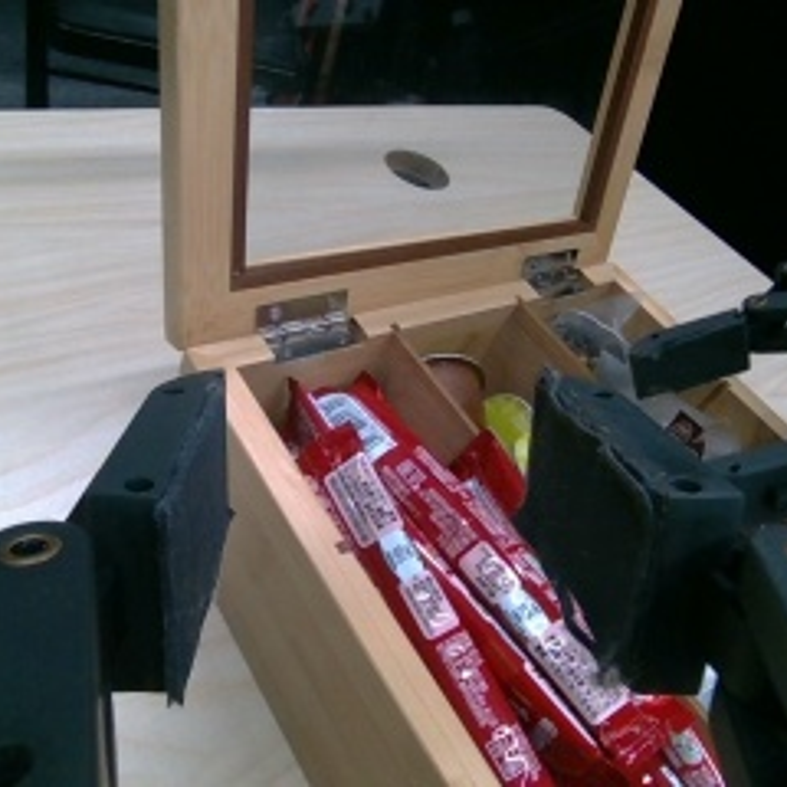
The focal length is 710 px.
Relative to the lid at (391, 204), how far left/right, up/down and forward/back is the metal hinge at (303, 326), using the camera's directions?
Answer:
3.2cm left; 4.6cm down; 1.5cm back
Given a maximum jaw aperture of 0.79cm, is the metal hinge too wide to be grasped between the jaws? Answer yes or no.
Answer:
Yes
